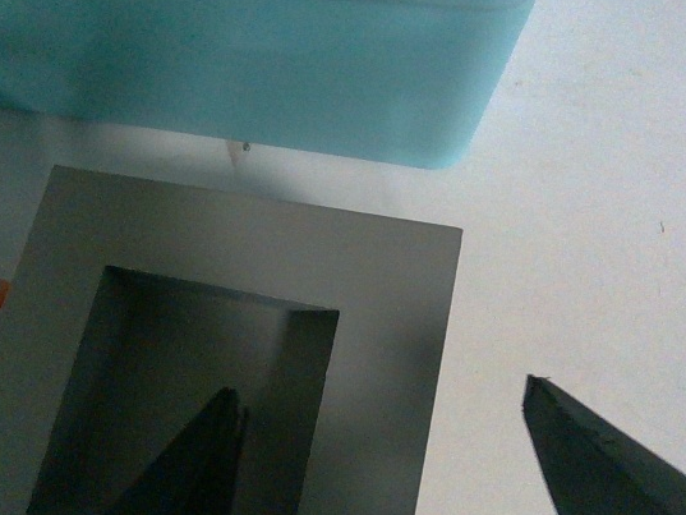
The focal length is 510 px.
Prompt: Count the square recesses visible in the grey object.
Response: one

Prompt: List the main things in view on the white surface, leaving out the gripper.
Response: light blue container, grey square block with recess

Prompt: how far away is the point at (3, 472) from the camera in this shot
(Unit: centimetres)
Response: about 9.5 cm

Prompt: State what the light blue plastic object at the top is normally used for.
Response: It is normally used for holding or storing things.

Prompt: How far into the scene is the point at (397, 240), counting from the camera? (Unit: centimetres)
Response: about 10.1 cm

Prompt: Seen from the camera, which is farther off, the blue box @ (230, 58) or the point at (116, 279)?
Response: the blue box @ (230, 58)

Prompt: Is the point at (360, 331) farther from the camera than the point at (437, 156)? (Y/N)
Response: N

